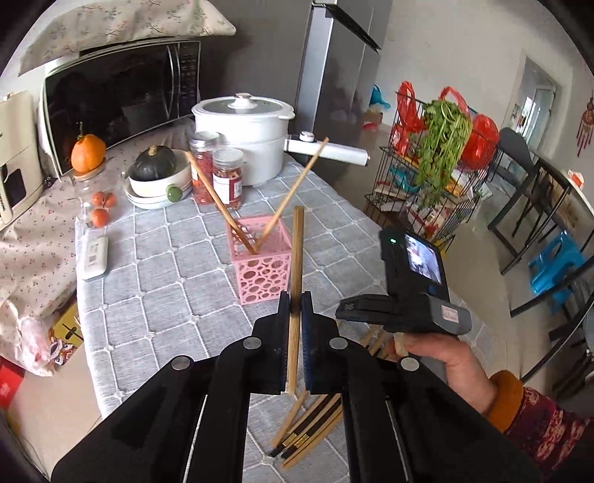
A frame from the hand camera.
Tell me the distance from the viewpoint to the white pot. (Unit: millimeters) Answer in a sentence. The distance between the lens and the white pot is 415 millimetres.
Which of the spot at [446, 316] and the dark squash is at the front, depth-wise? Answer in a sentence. Looking at the spot at [446, 316] and the dark squash, what sits nearer the lens is the spot at [446, 316].
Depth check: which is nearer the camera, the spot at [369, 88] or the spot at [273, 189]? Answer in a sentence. Between the spot at [369, 88] and the spot at [273, 189], the one closer to the camera is the spot at [273, 189].
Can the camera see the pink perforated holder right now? yep
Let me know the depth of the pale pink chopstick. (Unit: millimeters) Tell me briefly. I can't see the pale pink chopstick here.
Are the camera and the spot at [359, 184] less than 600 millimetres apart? nope
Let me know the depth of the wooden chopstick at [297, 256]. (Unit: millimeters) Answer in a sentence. The picture puts the wooden chopstick at [297, 256] at a depth of 137 millimetres.
